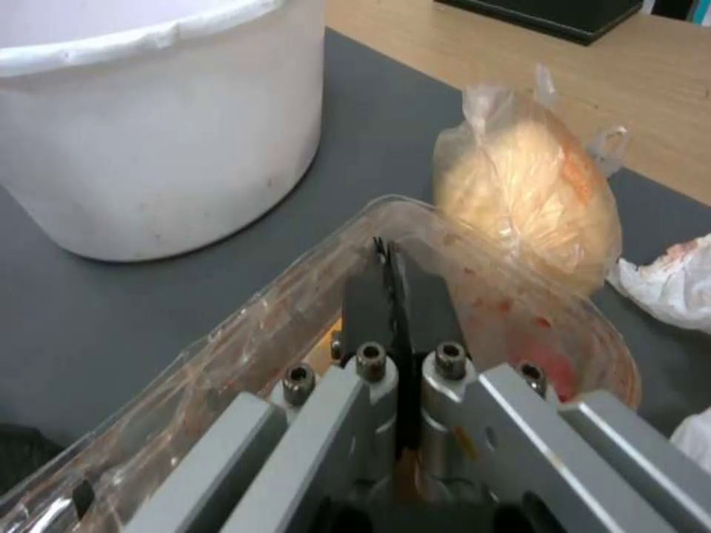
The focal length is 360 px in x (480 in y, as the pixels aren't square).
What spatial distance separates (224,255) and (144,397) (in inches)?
2.82

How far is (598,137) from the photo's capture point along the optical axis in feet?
0.81

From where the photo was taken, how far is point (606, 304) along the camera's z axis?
16.5 centimetres

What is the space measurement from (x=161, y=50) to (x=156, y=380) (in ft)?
0.33

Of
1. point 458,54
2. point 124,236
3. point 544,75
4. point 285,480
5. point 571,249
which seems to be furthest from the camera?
point 458,54

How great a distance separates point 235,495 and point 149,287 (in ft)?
0.50

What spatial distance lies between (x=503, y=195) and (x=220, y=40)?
0.411 ft

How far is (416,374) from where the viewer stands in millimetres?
99

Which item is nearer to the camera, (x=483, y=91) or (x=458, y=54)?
(x=483, y=91)

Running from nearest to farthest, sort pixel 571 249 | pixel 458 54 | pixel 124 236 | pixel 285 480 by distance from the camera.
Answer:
pixel 285 480 < pixel 571 249 < pixel 124 236 < pixel 458 54

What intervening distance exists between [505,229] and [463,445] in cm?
8.2

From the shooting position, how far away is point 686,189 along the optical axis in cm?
22.0

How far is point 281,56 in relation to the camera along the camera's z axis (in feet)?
0.58

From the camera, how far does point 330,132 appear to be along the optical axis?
0.898 feet

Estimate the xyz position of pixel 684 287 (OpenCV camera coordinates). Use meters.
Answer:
(0.142, 0.008, 0.155)

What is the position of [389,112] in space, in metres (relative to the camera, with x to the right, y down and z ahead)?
(0.027, -0.091, 0.289)

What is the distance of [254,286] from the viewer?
18.7 cm

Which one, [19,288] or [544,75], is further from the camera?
[544,75]

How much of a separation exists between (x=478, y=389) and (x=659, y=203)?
20.0 cm

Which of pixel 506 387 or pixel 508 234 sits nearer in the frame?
pixel 506 387

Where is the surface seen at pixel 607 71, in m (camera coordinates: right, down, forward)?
(0.222, -0.128, 0.318)

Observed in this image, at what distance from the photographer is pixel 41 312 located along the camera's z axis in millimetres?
186

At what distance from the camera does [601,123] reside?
270 millimetres
